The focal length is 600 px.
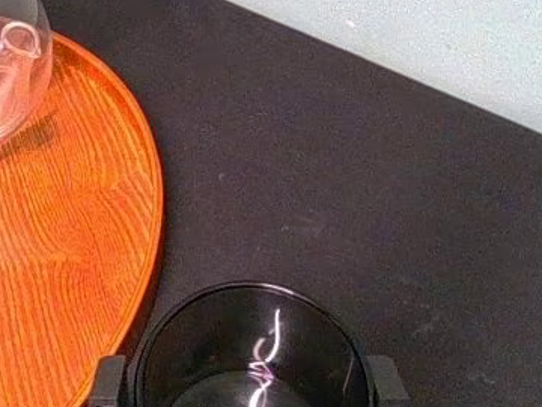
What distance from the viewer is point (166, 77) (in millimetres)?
341

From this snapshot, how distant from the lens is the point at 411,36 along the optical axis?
13.48 inches

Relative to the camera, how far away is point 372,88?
34.3 cm

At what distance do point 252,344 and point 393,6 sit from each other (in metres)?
0.222

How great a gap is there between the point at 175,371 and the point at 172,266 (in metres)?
0.070

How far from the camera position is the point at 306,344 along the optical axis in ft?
0.629

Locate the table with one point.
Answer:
(462,217)

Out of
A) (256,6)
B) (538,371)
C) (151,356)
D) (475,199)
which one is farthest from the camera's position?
(256,6)

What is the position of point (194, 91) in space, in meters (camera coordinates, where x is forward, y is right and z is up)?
(0.334, -0.043, 0.064)

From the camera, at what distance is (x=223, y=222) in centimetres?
27.2

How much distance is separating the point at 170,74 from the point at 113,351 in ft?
0.611

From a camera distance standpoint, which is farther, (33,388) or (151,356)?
(33,388)

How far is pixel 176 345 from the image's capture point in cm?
18.7

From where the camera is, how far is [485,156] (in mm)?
310

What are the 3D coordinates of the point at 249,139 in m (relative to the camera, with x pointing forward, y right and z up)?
(0.310, -0.012, 0.033)

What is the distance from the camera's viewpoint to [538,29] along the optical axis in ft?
0.981

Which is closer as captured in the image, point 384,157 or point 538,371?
point 538,371

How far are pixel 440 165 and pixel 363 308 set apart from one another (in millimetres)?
97

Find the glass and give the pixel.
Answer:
(252, 345)
